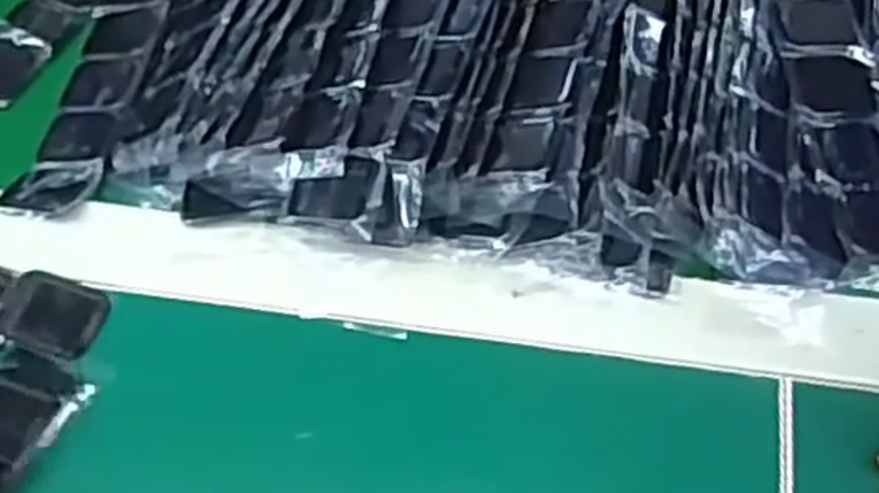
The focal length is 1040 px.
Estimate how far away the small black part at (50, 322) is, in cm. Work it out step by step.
Edges: (2, 298), (100, 333)
Real size ≈ 4.4 cm
Size in pixels = √((100 - 2)² + (333 - 298)²) = 104 px
Distance = focal length · real size / size in pixels = 1040 · 4.4 / 104 = 44.0 cm
